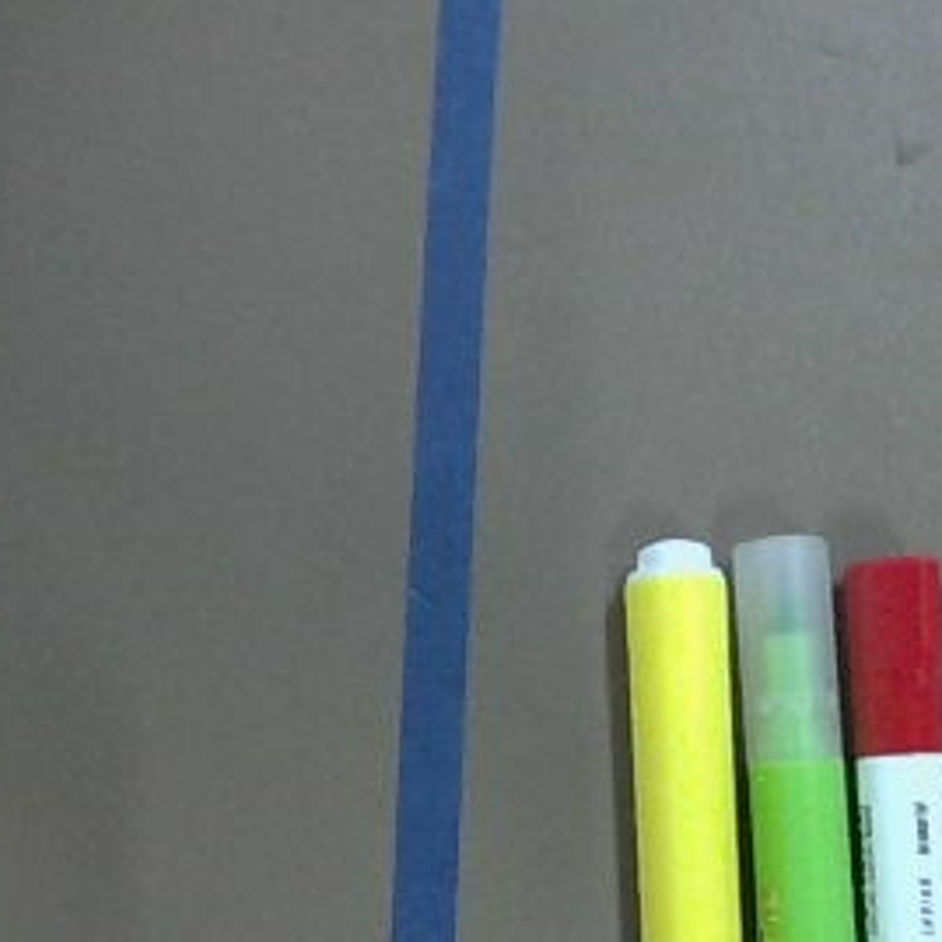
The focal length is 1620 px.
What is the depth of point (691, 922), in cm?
24.9
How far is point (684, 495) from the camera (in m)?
0.266
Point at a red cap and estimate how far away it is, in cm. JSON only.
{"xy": [894, 597], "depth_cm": 25.7}
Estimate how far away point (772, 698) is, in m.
0.256
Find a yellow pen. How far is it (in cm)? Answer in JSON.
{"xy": [677, 590], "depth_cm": 25.3}
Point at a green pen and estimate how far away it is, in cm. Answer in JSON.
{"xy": [786, 621], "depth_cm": 25.8}
